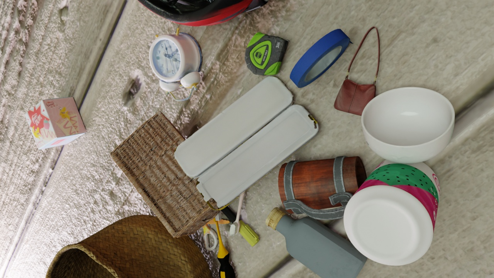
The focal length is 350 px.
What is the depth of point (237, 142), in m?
0.538
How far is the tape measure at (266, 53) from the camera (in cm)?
55.3
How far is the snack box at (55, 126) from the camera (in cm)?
84.5
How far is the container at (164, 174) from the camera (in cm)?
62.4
